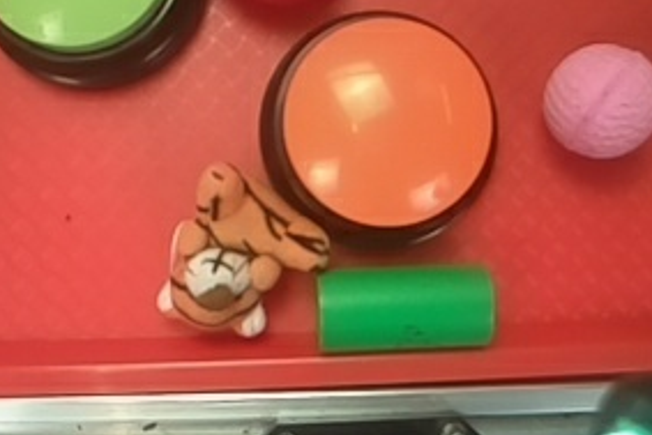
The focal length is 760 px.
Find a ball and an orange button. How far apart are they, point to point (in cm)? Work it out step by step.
Ball: pixel (604, 102), depth ≈ 25.4 cm
Orange button: pixel (381, 120), depth ≈ 25.8 cm
Gap across the image ≈ 7.6 cm
Depth gap = 25.8 - 25.4 = 0.4 cm
Total distance = √(gap across the image² + depth gap²) = √(7.6² + 0.4²) = 7.6 cm
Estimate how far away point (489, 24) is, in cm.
29.3
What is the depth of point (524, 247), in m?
0.290
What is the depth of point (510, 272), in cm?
28.9
